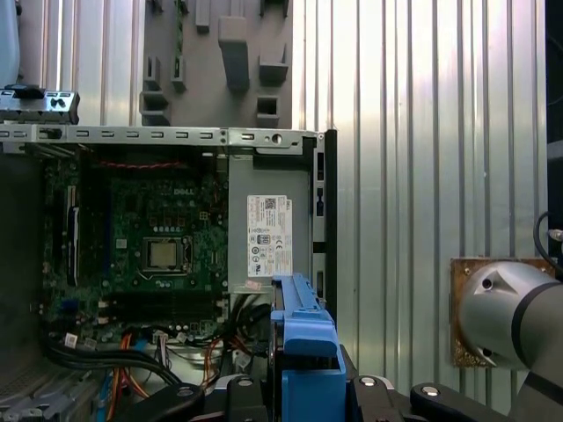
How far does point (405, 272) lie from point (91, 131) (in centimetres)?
42.8

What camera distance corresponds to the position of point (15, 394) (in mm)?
350

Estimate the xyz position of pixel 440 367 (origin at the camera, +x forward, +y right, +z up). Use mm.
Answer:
(496, 228, -220)

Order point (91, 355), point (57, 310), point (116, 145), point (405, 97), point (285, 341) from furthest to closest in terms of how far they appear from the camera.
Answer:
point (405, 97) > point (57, 310) > point (91, 355) > point (116, 145) > point (285, 341)

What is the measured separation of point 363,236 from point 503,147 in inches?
10.15

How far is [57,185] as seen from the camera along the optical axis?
452mm

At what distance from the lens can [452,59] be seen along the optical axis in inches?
20.51

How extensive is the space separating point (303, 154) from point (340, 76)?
0.782 ft

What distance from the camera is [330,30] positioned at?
506 mm

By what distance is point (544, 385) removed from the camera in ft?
1.271

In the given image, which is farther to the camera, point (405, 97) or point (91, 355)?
point (405, 97)

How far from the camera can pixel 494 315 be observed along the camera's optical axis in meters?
0.435

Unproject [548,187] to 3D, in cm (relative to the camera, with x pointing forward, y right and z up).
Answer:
(52.9, 41.0, 4.3)

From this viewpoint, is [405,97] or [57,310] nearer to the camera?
[57,310]

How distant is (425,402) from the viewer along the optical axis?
0.097 m

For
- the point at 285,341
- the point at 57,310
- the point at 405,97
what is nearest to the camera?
the point at 285,341

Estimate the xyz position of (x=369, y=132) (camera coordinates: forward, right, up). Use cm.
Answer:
(50.6, 12.7, 12.1)

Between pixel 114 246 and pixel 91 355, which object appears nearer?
pixel 91 355

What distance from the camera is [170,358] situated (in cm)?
45.6

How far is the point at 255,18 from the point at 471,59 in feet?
1.086

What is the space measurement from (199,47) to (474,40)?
0.413 m

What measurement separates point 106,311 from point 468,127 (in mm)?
573

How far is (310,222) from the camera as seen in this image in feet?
1.087
